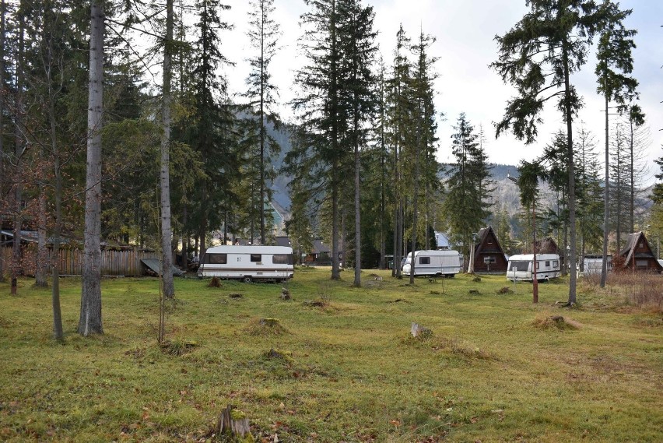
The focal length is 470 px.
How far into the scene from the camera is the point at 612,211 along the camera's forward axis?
58438mm

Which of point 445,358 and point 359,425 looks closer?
point 359,425

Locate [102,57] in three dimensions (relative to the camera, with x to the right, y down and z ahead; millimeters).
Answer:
(-5231, -3748, 10688)

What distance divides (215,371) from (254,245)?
21296mm

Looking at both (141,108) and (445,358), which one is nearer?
(445,358)

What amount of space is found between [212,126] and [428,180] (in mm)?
18320

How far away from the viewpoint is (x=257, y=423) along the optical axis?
5.63 meters

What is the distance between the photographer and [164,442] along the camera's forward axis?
16.6 ft

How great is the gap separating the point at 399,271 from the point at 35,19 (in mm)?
28465

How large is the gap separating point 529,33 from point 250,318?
49.9 feet

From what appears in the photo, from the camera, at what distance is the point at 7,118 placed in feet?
56.6

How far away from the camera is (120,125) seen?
10.2 metres

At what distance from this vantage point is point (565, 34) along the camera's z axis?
1816cm

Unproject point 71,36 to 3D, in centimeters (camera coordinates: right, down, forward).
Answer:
(-645, -459, 1159)

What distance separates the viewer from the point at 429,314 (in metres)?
17.2

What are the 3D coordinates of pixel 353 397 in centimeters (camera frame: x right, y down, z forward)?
(33, 262, 697)

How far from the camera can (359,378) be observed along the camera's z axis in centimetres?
823

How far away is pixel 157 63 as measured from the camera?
1282 centimetres

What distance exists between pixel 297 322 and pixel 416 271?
26.2 meters

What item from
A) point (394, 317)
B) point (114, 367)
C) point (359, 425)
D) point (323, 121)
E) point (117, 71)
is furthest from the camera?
point (323, 121)

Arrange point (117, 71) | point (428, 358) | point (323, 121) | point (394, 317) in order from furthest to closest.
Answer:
point (323, 121), point (394, 317), point (117, 71), point (428, 358)

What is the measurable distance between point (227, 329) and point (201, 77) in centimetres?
2150

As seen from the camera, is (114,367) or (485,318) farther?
(485,318)
